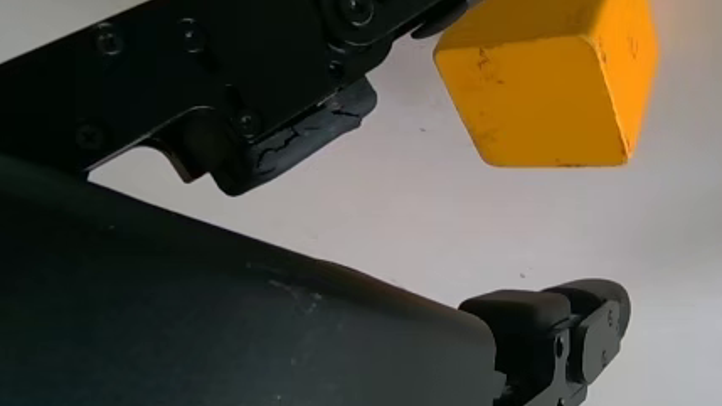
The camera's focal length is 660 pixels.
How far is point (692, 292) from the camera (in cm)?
30.8
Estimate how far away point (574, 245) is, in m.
0.319
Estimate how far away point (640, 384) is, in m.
0.394
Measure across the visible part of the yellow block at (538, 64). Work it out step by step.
Actual size ≈ 6.8 cm
Opposite edges: (447, 84), (656, 40)
Size in the image = √((656 − 447)² + (84 − 40)²) = 214 px
